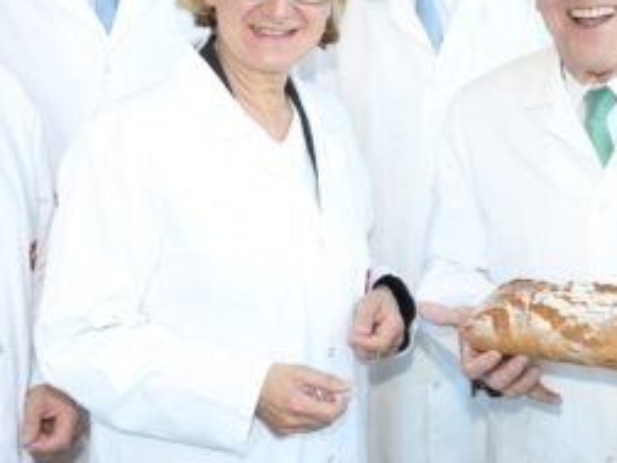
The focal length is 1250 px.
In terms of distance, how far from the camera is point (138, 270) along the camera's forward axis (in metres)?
1.68

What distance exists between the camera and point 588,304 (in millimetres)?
1525

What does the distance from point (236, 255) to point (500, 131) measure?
450mm

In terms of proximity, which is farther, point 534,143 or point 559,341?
point 534,143

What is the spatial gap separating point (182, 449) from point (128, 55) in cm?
85

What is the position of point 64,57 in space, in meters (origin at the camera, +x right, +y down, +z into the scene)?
(-0.45, -0.32, 2.30)

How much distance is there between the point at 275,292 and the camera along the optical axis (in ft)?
5.61

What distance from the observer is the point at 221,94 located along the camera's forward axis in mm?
1692

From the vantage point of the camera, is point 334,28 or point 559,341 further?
point 334,28

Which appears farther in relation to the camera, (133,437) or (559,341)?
(133,437)

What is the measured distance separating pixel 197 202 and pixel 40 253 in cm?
39

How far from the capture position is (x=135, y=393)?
1.64 metres

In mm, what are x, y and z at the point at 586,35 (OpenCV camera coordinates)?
(374, -263, 1658)

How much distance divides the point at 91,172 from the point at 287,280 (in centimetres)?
30

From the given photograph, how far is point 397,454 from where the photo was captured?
2.30 meters

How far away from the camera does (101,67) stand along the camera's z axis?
2.29 meters

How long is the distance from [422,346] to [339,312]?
480 millimetres

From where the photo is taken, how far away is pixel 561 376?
1765 mm

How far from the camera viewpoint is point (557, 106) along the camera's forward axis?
1770mm

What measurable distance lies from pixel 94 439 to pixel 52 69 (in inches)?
30.4

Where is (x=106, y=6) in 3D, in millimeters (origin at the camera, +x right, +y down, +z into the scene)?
(-380, -424, 2343)
